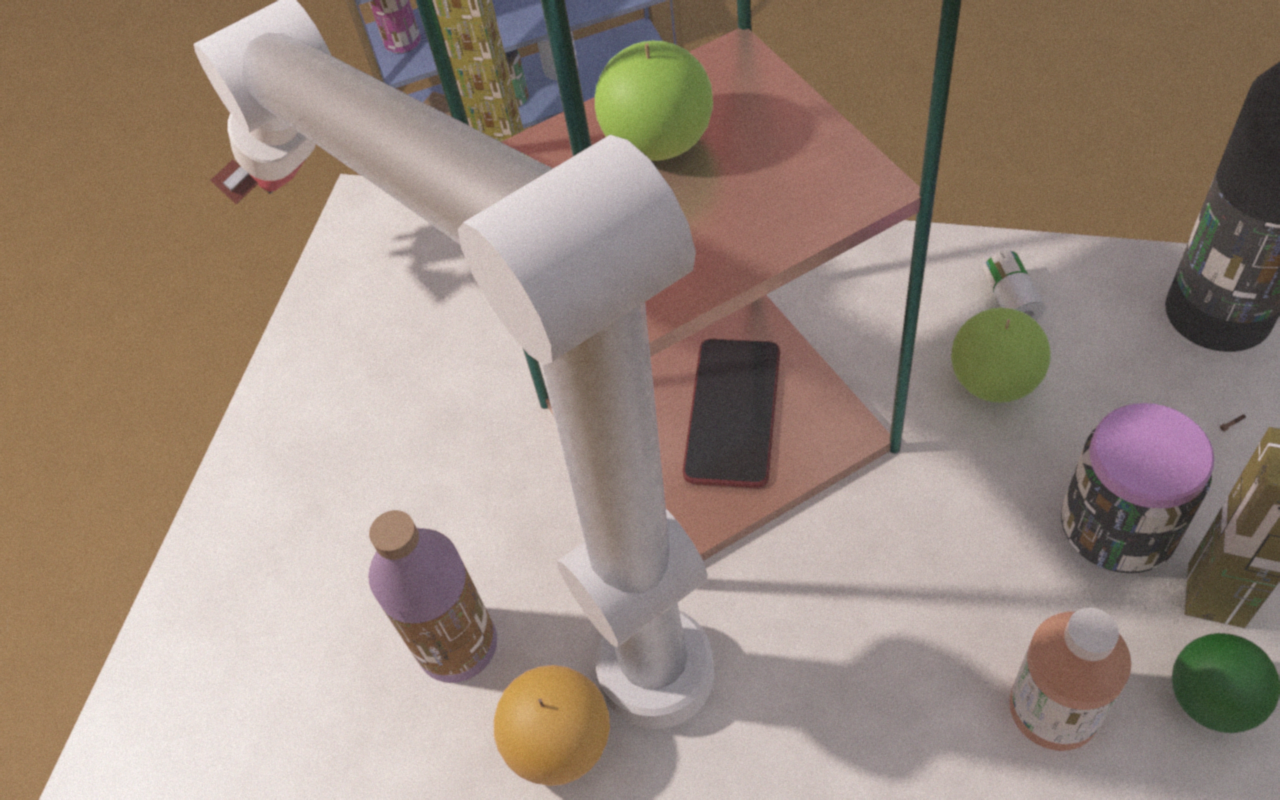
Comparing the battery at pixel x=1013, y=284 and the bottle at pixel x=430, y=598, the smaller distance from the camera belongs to the bottle.
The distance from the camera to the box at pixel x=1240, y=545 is 79 cm.
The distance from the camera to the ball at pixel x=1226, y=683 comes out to 79 cm.
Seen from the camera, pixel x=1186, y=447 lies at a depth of 83 cm.
